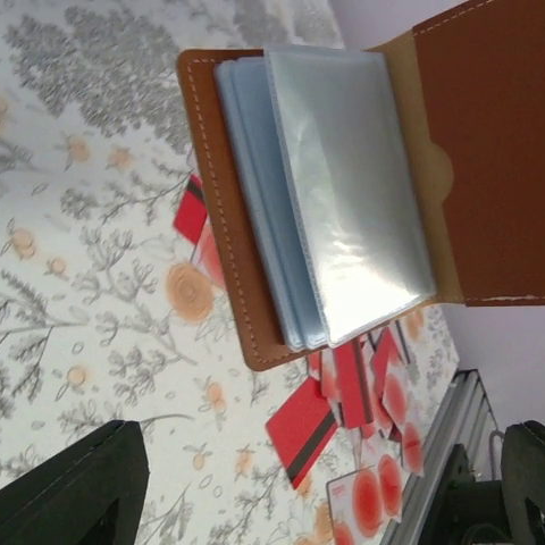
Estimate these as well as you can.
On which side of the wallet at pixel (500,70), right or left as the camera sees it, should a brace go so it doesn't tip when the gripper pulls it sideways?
Left
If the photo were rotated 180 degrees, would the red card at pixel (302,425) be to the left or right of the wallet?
Right
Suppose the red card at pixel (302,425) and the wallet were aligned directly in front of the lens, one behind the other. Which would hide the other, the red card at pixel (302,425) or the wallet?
The wallet
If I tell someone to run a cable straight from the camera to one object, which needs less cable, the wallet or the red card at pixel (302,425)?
The wallet
